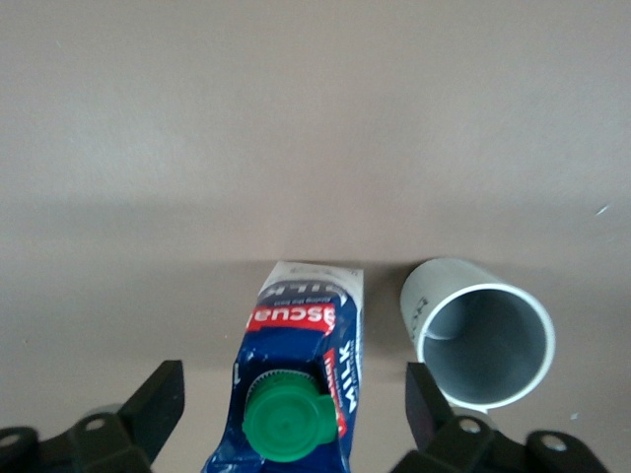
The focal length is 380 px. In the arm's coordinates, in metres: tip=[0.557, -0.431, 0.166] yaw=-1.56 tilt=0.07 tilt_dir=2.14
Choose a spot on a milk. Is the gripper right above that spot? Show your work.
Milk: pixel (301, 385)
Spot straight below the gripper: (294, 385)
Offset right in the image ~ 0.004 m
Offset up in the image ~ 0.007 m
Image right, in the arm's axes = (cos(yaw), sin(yaw)) = (cos(-1.56), sin(-1.56)) = (0.011, -1.000)
Image up, in the arm's axes = (-sin(yaw), cos(yaw)) = (1.000, 0.011)
Move = offset right * image right + offset up * image up = 0.004 * (0.011, -1.000) + 0.007 * (1.000, 0.011) = (0.007, -0.004) m
New position = tip + move = (0.557, -0.431) + (0.007, -0.004) = (0.564, -0.435) m
Distance to move = sqrt(0.007**2 + (-0.004)**2) = 0.008 m
Lined up (within 0.02 m)? 0.008 < 0.02, so yes
